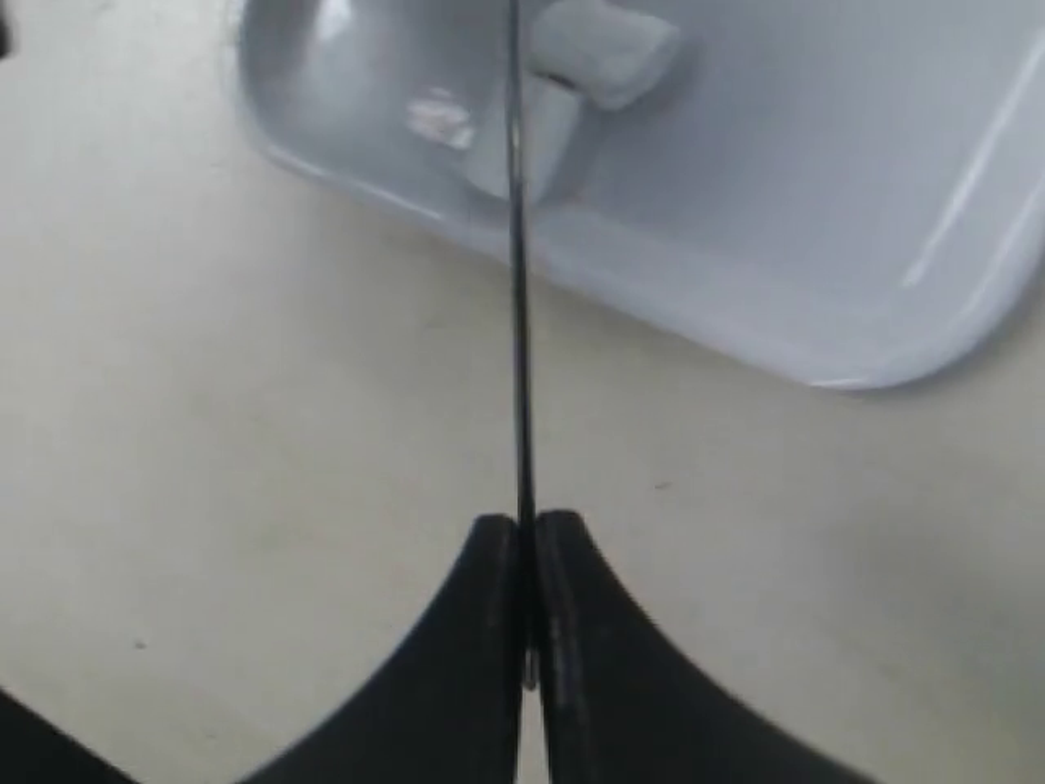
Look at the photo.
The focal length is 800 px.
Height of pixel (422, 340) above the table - 0.0 inches
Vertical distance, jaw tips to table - 3.2 inches
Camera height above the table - 7.4 inches
